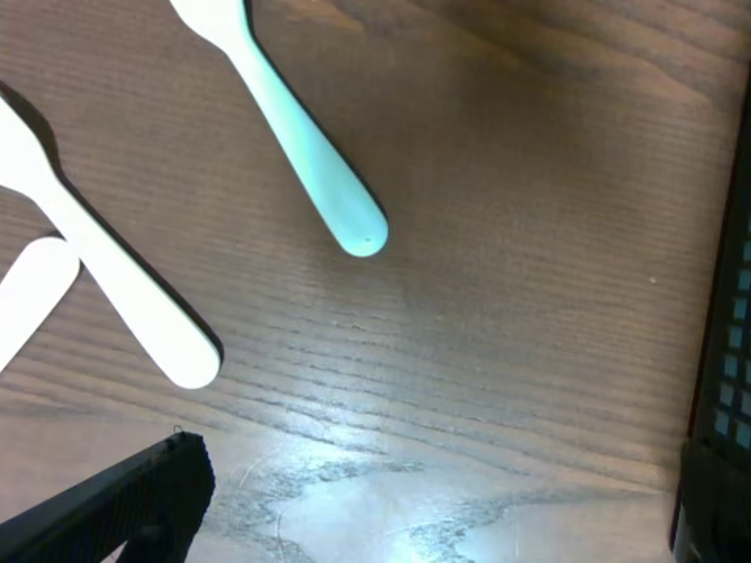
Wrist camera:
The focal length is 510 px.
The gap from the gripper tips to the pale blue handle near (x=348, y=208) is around 14.3 cm.
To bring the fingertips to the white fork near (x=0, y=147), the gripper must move 17.6 cm left, 3.2 cm up and 13.3 cm forward.
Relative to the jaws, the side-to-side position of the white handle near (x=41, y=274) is 16.5 cm left.
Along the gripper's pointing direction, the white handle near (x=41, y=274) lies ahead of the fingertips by 11.7 cm.
